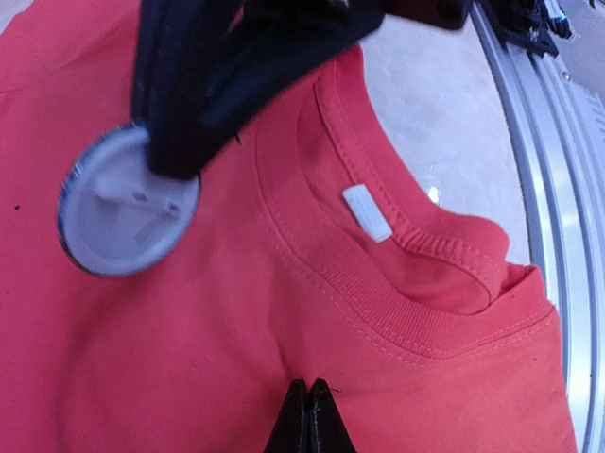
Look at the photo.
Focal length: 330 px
[request] Should the camera swing left or right to bring the brooch toward the centre of the view?
1: right 2: left
[reply] 2
[request] If the brooch were pushed a little toward the right edge of the frame, would it get farther from the centre?
1: no 2: yes
[reply] 1
